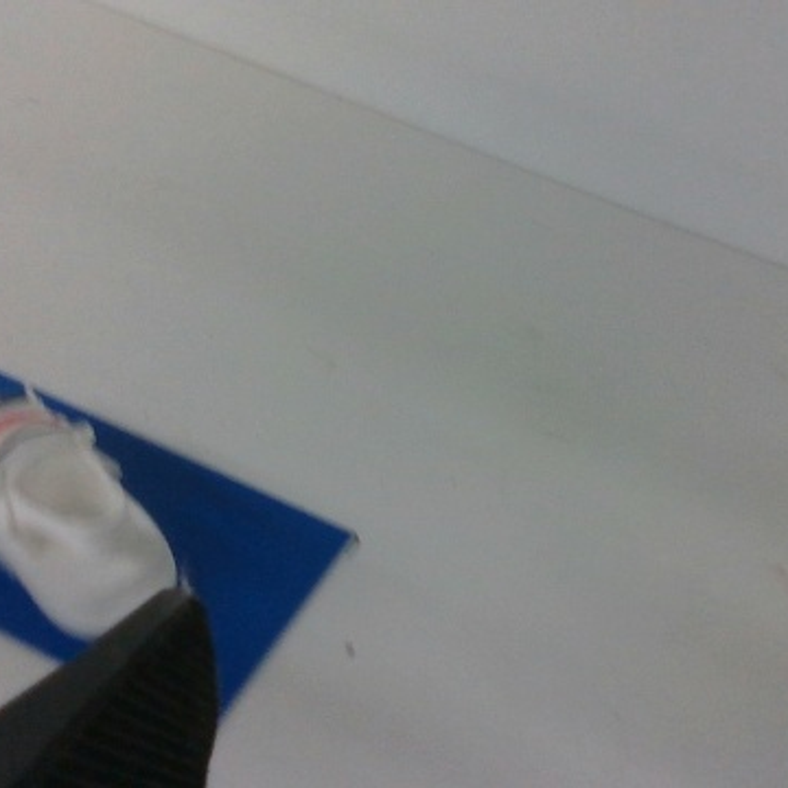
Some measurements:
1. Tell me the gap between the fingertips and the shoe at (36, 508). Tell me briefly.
Distance from the fingertips to the shoe at (36, 508): 267 mm.
